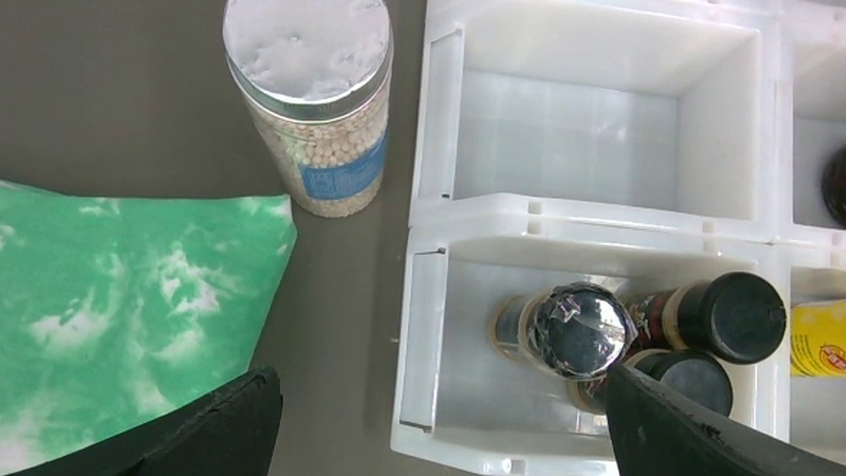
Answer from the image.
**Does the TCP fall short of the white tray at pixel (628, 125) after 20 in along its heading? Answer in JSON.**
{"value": false}

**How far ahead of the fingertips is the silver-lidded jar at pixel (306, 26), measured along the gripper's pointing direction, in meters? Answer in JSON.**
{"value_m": 0.110}

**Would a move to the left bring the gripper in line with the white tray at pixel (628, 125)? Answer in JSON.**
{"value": false}

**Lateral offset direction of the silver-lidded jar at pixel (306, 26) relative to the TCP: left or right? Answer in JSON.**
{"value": "left"}

